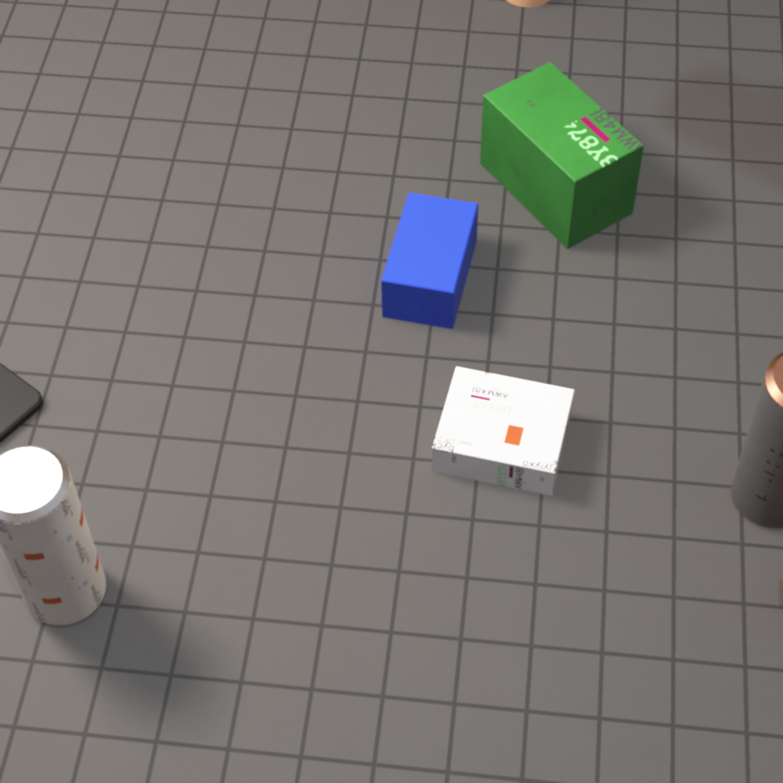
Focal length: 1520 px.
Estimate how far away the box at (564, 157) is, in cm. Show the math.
True size ≈ 13.9 cm
Endpoints: (495, 89), (625, 216)
Size in pixels = sqrt((625 - 495)^2 + (216 - 89)^2) = 182 px
Depth = focal length * true size / size in pixels = 1520 * 13.9 / 182 = 116.1 cm
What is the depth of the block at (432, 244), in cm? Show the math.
True size ≈ 9.8 cm
Endpoints: (412, 321), (445, 198)
Size in pixels = sqrt((445 - 412)^2 + (321 - 198)^2) = 127 px
Depth = focal length * true size / size in pixels = 1520 * 9.8 / 127 = 117.3 cm
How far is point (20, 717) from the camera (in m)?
0.935
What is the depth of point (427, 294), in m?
1.085
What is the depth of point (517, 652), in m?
0.956
